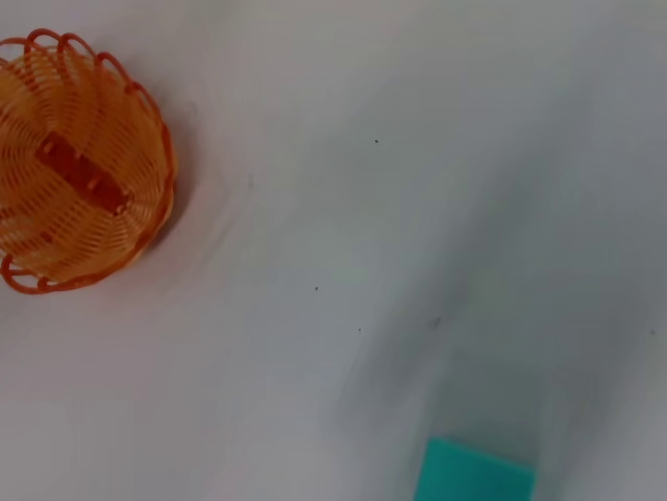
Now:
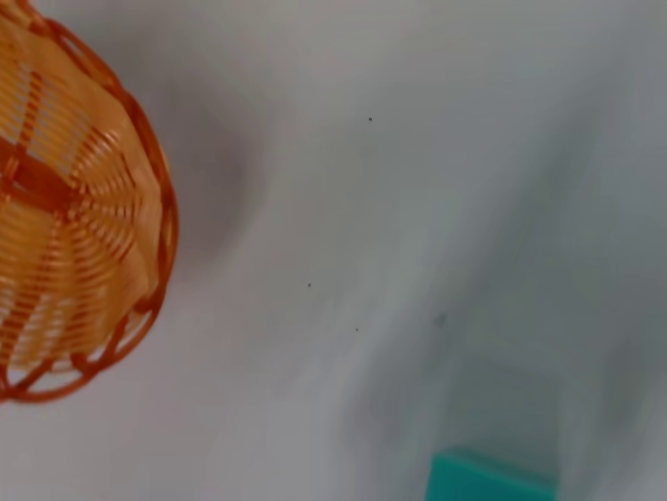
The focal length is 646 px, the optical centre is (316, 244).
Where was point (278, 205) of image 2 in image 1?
[280, 219]
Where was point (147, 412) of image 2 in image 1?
[156, 400]
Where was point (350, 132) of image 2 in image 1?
[346, 158]
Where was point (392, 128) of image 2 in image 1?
[382, 157]
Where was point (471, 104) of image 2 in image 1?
[451, 139]
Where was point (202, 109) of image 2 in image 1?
[216, 133]
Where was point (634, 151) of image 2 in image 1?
[587, 185]
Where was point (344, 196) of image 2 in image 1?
[338, 214]
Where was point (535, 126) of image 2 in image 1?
[504, 160]
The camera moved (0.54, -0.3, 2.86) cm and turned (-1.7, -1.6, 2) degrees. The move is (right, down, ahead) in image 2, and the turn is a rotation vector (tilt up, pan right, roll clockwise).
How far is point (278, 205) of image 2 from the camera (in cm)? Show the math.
In image 1: (280, 219)
Lens distortion: small
With the camera's turn undone = (280, 219) rotated by (1.7, 1.6, -2) degrees = (297, 201)
Parallax in x = 297 − 278 = 19 px
Pixels from centre = 297 − 316 = -19 px
Depth = (focal length × move right − pixels from centre × move ahead) / parallax = (646 × 0.54 − (-19) × 2.86) / 19 = (348.84 − (-54.34)) / 19 = 403.18 / 19 = 21.2 cm
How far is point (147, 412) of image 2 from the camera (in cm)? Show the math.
In image 1: (156, 400)
Lens distortion: small
With the camera's turn undone = (156, 400) rotated by (1.7, 1.6, -2) degrees = (181, 384)
Parallax in x = 181 − 147 = 34 px
Pixels from centre = 181 − 316 = -135 px
Depth = (focal length × move right − pixels from centre × move ahead) / parallax = (646 × 0.54 − (-135) × 2.86) / 34 = (348.84 − (-386.1)) / 34 = 734.94 / 34 = 21.6 cm
